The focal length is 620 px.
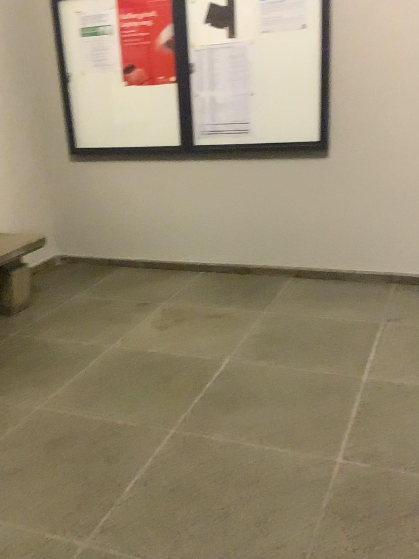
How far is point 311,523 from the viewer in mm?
1981

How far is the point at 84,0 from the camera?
431cm

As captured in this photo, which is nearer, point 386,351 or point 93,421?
point 93,421

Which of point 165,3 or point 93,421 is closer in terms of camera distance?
point 93,421

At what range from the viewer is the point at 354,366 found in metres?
3.01

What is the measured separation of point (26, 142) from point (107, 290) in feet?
4.45

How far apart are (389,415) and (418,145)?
1943 mm

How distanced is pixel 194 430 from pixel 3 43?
10.5 ft

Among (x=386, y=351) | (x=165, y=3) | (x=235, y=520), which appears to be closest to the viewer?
(x=235, y=520)

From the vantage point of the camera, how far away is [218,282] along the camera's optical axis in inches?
170

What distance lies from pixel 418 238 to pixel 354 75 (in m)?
1.09

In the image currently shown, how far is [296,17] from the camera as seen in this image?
386cm

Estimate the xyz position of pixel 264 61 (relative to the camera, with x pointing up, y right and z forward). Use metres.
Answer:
(1.40, 0.35, 4.01)

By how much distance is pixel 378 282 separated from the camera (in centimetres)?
415

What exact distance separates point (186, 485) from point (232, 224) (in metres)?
2.52

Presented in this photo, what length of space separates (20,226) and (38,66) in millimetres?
1194

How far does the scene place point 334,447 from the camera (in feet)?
7.79

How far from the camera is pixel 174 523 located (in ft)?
6.58

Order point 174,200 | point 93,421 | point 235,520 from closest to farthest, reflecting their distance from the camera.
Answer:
1. point 235,520
2. point 93,421
3. point 174,200

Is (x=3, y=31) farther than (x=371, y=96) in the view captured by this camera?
Yes

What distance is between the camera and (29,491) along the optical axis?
2193 mm

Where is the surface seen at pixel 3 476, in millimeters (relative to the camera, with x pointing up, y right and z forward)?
(-741, -775, 2281)

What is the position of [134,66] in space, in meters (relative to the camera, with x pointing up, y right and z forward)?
(1.48, -0.53, 4.33)
